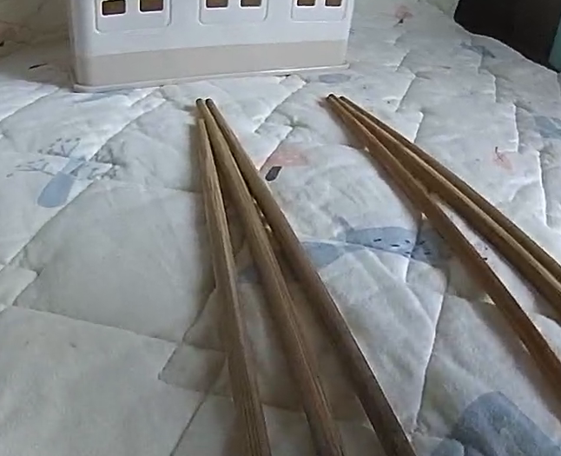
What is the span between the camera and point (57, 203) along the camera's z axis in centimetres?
20.8

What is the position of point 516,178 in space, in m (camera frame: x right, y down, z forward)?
(0.127, -0.032, 0.272)

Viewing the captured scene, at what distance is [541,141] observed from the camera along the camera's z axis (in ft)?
1.061

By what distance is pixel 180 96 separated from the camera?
306mm

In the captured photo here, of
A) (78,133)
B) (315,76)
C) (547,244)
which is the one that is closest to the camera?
(547,244)

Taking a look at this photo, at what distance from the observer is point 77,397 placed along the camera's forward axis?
0.135 meters

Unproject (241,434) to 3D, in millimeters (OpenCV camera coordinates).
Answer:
(-10, 54, 132)

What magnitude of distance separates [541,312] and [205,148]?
162mm

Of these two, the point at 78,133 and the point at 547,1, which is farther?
the point at 547,1

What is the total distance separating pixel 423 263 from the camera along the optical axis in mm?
201

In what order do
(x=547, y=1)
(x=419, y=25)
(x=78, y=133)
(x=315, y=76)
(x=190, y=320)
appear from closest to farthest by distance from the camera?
(x=190, y=320) → (x=78, y=133) → (x=315, y=76) → (x=419, y=25) → (x=547, y=1)

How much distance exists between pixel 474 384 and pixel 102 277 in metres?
0.128

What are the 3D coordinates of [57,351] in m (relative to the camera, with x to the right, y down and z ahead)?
(-0.067, 0.035, 0.148)

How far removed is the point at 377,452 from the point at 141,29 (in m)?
0.273

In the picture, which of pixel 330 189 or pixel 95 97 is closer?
pixel 330 189

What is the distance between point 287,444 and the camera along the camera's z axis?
13.1cm

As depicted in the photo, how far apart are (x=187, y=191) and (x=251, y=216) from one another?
3.5 centimetres

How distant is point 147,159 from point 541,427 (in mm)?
196

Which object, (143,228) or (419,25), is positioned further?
(419,25)

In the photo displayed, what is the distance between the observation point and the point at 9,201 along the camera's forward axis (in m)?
0.208

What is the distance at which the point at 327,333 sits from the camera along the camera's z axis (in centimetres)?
16.4

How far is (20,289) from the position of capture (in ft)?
0.548

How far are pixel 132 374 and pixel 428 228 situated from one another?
136 mm
